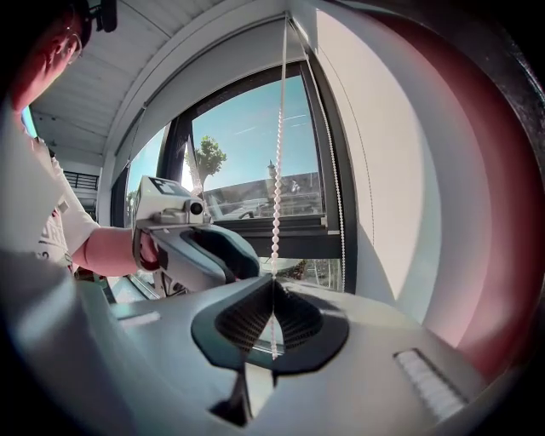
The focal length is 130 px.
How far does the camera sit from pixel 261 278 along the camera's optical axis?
99mm

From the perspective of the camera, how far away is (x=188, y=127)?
2.200 ft

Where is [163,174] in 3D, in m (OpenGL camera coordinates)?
(-0.638, 0.233, -0.576)

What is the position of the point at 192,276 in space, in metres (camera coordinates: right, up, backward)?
(-0.068, -0.050, -0.088)

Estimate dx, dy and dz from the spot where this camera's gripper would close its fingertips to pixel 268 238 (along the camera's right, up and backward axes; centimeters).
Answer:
(-1.6, -2.3, -29.6)

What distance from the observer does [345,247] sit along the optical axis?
31.4 cm

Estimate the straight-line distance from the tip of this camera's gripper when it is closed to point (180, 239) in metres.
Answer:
0.090

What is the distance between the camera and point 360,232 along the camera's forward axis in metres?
0.275

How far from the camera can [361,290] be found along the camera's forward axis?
24.2 cm

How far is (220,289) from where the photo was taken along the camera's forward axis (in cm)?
7.5

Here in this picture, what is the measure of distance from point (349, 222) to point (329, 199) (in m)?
0.083

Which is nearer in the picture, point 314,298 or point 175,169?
point 314,298

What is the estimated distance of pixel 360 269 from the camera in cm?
26.4

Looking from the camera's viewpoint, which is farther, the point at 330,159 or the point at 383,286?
the point at 330,159

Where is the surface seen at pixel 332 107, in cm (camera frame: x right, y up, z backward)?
(17.3, 32.9, -30.6)

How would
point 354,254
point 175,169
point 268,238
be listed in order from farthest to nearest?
point 175,169 > point 268,238 > point 354,254

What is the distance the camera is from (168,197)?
0.127m

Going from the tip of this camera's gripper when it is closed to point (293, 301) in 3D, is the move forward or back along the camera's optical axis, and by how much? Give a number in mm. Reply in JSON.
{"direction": "back", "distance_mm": 27}

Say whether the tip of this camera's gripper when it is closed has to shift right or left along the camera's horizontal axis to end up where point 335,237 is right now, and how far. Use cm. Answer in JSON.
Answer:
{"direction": "right", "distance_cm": 17.7}

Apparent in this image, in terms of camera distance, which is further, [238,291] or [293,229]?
[293,229]

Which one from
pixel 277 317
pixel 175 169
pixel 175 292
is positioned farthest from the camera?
pixel 175 169

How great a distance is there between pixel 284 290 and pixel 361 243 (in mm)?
267

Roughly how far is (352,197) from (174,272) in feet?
1.206

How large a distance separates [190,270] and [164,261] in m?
0.038

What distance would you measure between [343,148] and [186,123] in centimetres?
97.1

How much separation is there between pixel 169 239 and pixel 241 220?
334mm

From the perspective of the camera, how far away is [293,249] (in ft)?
1.261
